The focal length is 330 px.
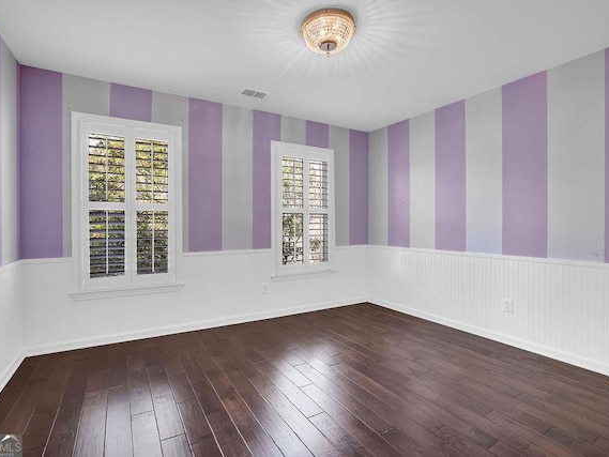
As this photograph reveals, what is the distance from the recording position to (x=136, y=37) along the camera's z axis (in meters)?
2.56

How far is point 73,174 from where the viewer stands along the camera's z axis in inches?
124

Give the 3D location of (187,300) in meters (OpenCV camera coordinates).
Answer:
(-1.34, 0.82, 3.76)

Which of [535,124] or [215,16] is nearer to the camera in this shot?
[215,16]

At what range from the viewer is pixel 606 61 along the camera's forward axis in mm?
2806

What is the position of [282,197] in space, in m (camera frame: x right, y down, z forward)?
(-0.30, -0.41, 4.41)

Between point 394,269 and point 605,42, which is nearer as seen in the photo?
point 605,42

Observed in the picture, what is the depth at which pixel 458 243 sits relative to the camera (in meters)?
4.00

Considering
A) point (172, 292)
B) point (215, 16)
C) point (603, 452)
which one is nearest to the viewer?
point (603, 452)

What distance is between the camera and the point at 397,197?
15.8ft

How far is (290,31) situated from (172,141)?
1.85m

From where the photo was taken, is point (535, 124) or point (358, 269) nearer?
point (535, 124)

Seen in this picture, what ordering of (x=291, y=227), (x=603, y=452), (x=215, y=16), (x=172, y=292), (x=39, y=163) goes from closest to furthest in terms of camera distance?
(x=603, y=452), (x=215, y=16), (x=39, y=163), (x=172, y=292), (x=291, y=227)

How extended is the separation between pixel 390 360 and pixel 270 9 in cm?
295

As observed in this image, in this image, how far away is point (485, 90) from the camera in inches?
143

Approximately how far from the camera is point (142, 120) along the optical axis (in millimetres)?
3503

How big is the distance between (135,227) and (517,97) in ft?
13.5

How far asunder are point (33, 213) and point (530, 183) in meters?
4.74

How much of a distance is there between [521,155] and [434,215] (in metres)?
1.20

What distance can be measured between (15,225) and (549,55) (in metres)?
4.84

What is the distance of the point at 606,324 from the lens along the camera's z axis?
2.80 m

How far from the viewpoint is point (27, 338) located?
9.84ft

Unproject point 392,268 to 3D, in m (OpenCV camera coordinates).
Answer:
(1.27, 0.58, 4.87)
